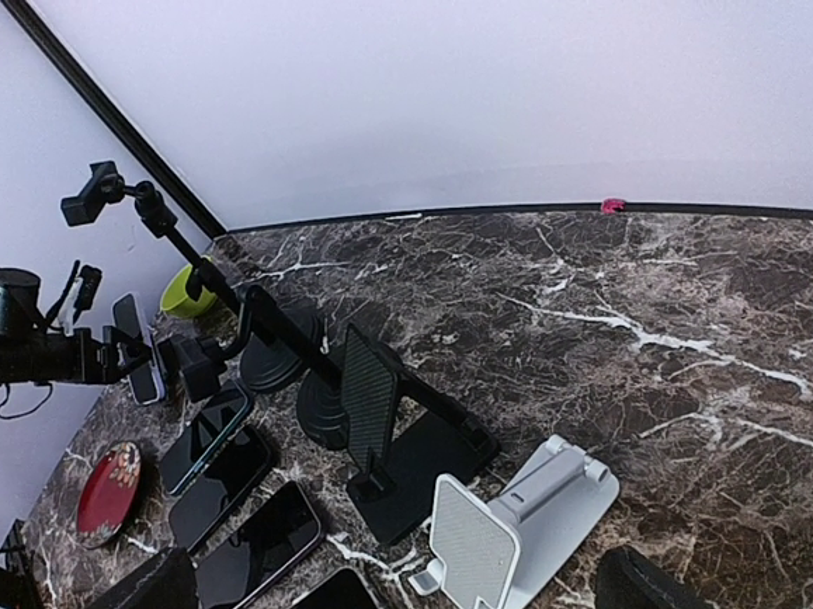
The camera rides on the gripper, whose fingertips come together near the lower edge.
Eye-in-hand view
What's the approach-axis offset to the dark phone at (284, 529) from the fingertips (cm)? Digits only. 20.6
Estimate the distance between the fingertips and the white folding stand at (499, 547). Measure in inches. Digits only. 5.8
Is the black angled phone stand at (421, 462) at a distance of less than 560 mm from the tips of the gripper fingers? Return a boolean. True
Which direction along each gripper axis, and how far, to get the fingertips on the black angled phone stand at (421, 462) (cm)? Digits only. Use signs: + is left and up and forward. (-2.0, -14.9, +21.6)
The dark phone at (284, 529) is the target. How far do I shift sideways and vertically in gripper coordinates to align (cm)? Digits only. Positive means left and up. (+9.3, -21.9)
